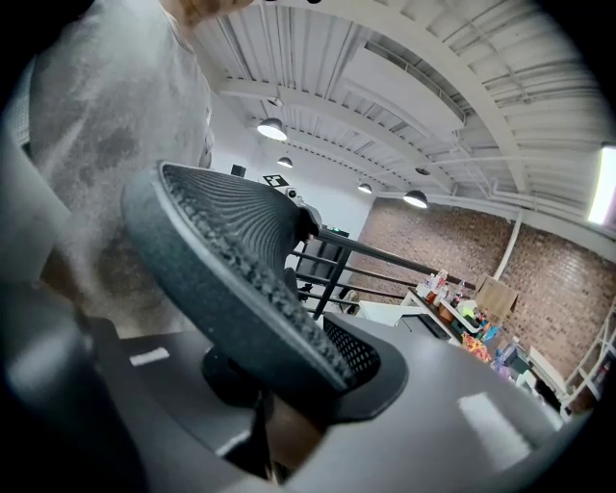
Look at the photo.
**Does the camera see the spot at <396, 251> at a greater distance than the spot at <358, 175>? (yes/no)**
no

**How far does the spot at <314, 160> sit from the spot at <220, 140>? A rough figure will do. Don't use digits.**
twelve feet

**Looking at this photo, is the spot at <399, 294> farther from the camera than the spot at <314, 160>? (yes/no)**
no

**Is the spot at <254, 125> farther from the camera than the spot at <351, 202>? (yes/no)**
no

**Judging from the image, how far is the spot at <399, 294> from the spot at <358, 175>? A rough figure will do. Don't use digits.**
sixteen feet

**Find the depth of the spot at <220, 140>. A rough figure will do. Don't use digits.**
nine feet

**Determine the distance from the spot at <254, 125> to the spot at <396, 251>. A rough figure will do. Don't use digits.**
twenty feet

